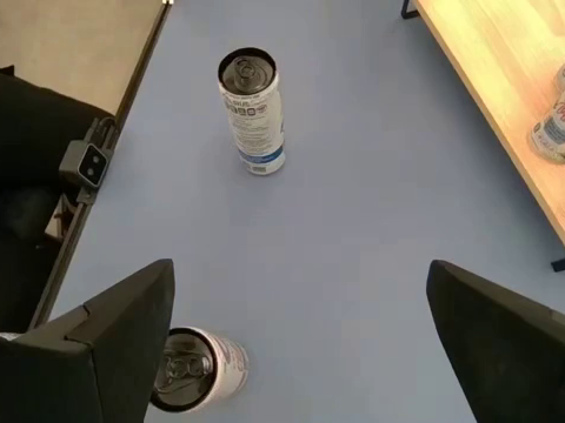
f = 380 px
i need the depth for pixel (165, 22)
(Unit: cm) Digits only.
58.3
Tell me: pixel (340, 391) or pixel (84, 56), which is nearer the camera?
pixel (340, 391)
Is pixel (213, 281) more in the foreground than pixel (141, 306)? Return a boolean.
False
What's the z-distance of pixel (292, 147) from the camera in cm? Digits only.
48.4
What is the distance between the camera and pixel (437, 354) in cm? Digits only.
38.1
